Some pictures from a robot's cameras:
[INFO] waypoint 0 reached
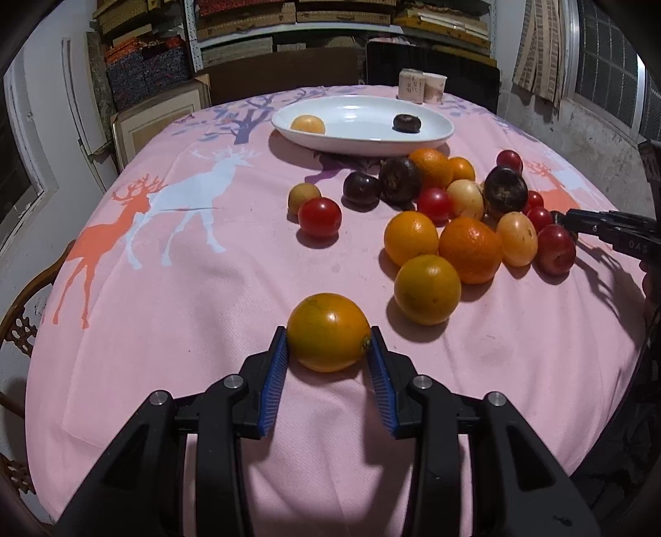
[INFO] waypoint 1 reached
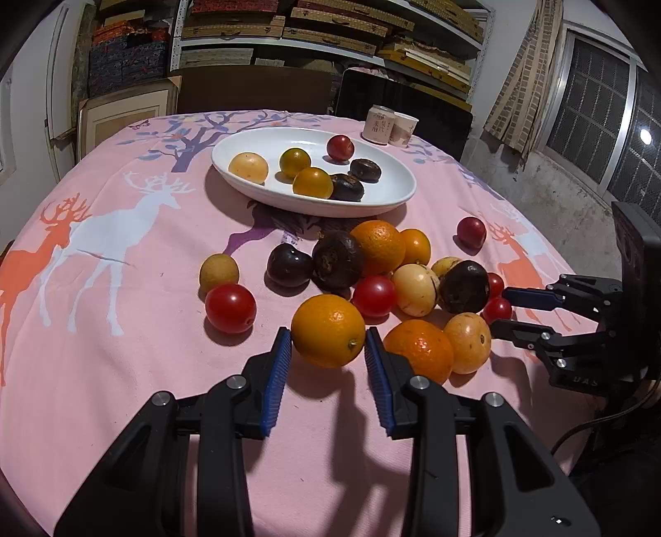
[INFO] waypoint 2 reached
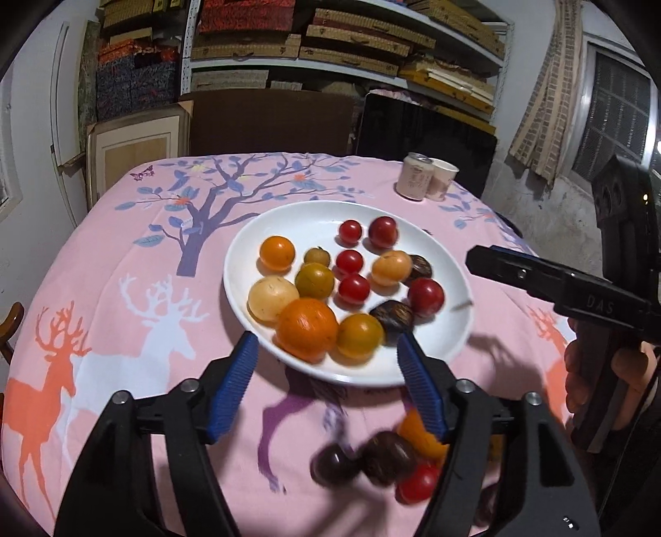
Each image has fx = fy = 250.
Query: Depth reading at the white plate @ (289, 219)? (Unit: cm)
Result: 31.2 centimetres
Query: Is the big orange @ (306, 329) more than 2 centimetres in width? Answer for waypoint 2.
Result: yep
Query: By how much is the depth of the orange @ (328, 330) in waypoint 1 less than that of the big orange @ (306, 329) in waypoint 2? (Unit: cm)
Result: 5.8 centimetres
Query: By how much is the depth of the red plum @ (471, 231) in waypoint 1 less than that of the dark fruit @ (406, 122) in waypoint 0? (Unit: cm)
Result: 5.2 centimetres
